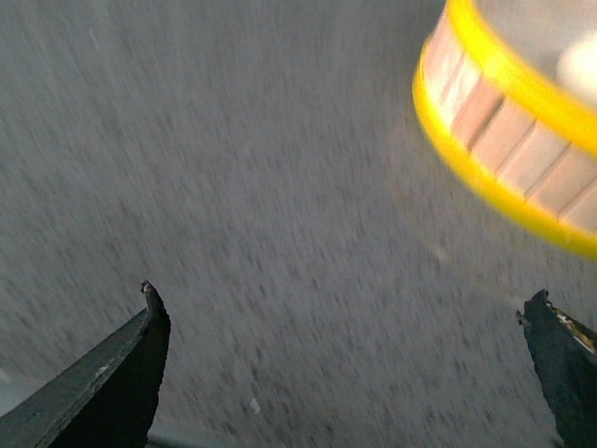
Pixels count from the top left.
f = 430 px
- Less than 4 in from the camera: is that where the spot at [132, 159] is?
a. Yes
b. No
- b. No
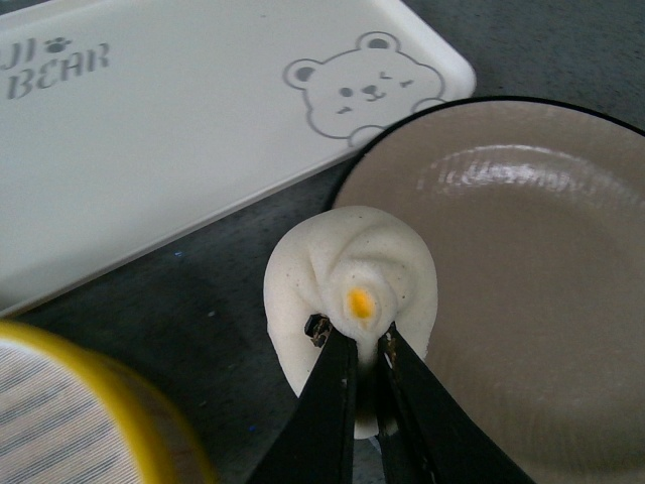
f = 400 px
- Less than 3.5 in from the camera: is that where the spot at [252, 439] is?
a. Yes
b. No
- b. No
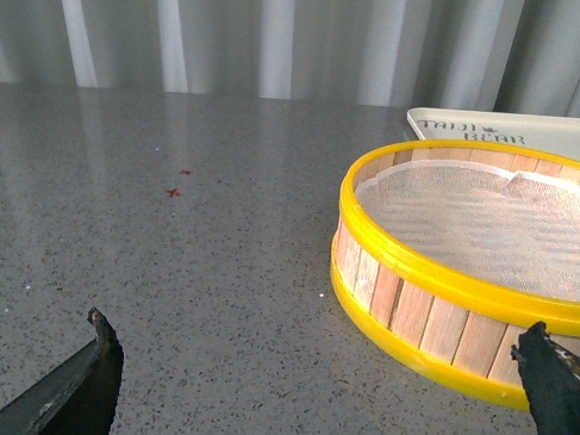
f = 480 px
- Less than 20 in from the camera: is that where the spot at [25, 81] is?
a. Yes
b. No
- b. No
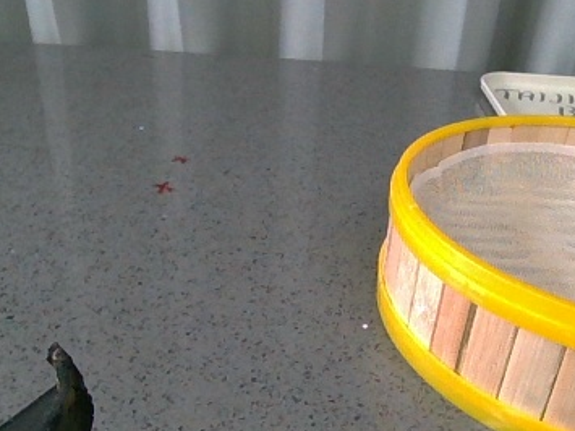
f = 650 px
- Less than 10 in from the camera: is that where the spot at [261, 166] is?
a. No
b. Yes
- a. No
